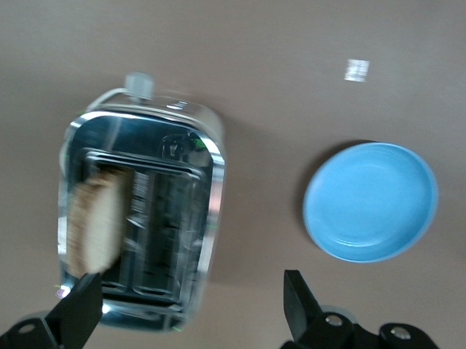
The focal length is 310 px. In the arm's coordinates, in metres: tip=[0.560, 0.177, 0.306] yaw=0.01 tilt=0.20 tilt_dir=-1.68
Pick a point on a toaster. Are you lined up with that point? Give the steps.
Toaster: at (140, 206)
Going straight down, the gripper lands at: (207, 186)
Offset right in the picture: about -0.066 m
Offset up in the picture: about -0.019 m
Picture right, in the arm's axes = (cos(yaw), sin(yaw)) = (cos(0.01), sin(0.01)) = (1.000, 0.010)
Picture up, in the arm's axes = (-sin(yaw), cos(yaw)) = (-0.010, 1.000)
Move = offset right * picture right + offset up * picture up = -0.066 * (1.000, 0.010) + (-0.019) * (-0.010, 1.000) = (-0.066, -0.020) m
Goal = tip + move = (0.560, 0.177) + (-0.066, -0.020) = (0.494, 0.157) m
Distance to move = sqrt((-0.066)^2 + (-0.020)^2) = 0.069 m
Lined up (within 0.02 m)? 0.069 >= 0.02, so no
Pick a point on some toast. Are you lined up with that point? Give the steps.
Toast: at (97, 223)
Going straight down, the gripper lands at: (207, 186)
Offset right in the picture: about -0.099 m
Offset up in the picture: about -0.024 m
Picture right, in the arm's axes = (cos(yaw), sin(yaw)) = (cos(0.01), sin(0.01)) = (1.000, 0.010)
Picture up, in the arm's axes = (-sin(yaw), cos(yaw)) = (-0.010, 1.000)
Move = offset right * picture right + offset up * picture up = -0.099 * (1.000, 0.010) + (-0.024) * (-0.010, 1.000) = (-0.099, -0.025) m
Goal = tip + move = (0.560, 0.177) + (-0.099, -0.025) = (0.461, 0.152) m
Distance to move = sqrt((-0.099)^2 + (-0.025)^2) = 0.102 m
Lined up (within 0.02 m)? 0.102 >= 0.02, so no
